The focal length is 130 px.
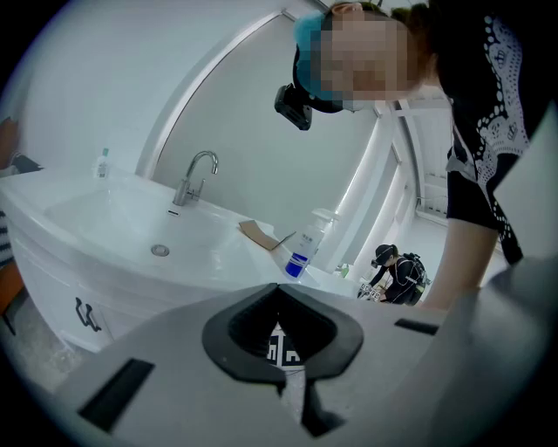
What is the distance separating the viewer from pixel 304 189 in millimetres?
1133

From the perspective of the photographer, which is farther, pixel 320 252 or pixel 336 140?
pixel 320 252

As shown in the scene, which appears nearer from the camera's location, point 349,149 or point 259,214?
point 259,214

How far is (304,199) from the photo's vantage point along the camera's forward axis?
3.828 ft

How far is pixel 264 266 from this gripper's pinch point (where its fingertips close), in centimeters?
33.7

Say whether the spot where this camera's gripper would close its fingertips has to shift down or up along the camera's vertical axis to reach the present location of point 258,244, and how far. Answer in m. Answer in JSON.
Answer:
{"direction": "down", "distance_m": 0.056}

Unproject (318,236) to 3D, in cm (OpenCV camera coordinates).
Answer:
(12.1, 4.8, 39.4)

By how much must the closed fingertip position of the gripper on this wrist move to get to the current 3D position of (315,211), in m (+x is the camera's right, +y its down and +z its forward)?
(0.107, -0.082, 0.306)

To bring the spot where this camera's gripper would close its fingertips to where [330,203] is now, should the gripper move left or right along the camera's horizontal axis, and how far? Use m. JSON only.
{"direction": "right", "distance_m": 0.542}

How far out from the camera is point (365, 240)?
6.702ft

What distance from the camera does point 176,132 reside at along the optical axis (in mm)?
563

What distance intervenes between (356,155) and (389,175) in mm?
1124

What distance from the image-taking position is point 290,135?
2.953 ft

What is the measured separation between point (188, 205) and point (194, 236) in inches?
6.51

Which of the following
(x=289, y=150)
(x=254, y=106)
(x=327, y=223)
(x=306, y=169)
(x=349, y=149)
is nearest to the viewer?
(x=327, y=223)

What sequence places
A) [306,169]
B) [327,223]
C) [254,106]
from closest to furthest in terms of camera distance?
[327,223] < [254,106] < [306,169]

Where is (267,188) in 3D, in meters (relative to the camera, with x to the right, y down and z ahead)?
(-0.093, -0.243, 0.965)

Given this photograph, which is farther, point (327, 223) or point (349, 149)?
point (349, 149)

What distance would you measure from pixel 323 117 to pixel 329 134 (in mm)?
162

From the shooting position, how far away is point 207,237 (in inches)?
20.35

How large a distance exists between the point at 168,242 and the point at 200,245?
5.11 inches

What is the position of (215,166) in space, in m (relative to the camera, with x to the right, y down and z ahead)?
(-0.243, -0.207, 0.451)

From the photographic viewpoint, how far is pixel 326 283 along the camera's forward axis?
827 millimetres

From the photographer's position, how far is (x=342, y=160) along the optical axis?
1229mm

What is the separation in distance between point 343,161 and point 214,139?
122.3 cm

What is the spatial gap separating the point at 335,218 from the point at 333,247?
108.5 cm

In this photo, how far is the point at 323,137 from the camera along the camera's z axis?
1.033 metres
